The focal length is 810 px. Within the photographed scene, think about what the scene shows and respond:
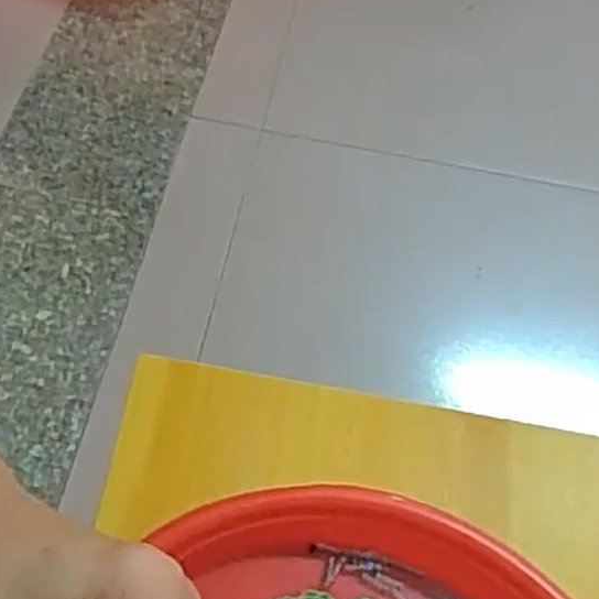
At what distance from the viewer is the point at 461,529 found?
340 mm

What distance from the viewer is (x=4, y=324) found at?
942 mm

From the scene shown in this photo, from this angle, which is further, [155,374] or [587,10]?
[587,10]

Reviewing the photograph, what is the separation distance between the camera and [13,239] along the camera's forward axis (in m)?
1.004

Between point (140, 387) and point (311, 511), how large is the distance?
0.103 m

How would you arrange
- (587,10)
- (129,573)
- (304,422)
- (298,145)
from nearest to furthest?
1. (129,573)
2. (304,422)
3. (298,145)
4. (587,10)

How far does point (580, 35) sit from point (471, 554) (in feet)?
3.944

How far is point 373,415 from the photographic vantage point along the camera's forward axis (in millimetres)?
390

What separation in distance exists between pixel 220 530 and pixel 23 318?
0.681m

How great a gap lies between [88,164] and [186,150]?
15.0 centimetres

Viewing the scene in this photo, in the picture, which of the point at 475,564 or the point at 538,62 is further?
the point at 538,62

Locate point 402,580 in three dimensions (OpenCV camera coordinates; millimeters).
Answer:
(39, 110, 353)

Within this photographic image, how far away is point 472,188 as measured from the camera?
3.754 feet

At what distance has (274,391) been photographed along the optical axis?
0.394 m

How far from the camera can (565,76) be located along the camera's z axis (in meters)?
1.337

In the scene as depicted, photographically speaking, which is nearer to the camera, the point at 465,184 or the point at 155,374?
the point at 155,374

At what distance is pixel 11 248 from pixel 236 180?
33.8cm

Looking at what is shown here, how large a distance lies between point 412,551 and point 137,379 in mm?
143

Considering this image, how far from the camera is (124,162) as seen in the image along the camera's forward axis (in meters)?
1.077

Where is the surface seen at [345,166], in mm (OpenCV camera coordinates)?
(62, -191, 1146)

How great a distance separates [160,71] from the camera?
1161mm

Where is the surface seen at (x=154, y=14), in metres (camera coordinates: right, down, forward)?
(-0.232, -0.457, 1.232)

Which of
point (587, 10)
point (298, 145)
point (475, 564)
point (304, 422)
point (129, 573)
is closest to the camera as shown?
point (129, 573)
